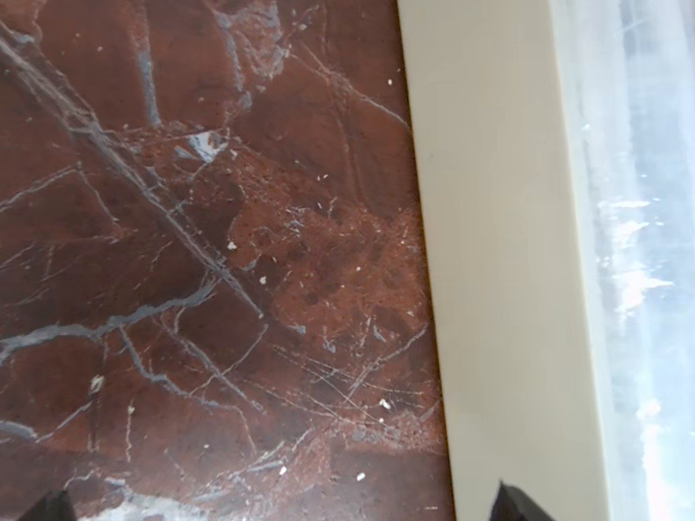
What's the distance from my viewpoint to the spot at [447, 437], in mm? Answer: That's 191 millimetres.
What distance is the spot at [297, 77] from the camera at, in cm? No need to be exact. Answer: Roughly 17 centimetres.
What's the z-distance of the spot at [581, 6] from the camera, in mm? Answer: Around 142 millimetres.
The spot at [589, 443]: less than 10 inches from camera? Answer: yes
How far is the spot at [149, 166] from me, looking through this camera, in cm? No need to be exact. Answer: Close to 14 centimetres.
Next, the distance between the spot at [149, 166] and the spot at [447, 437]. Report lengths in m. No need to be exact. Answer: About 0.15 metres apart.
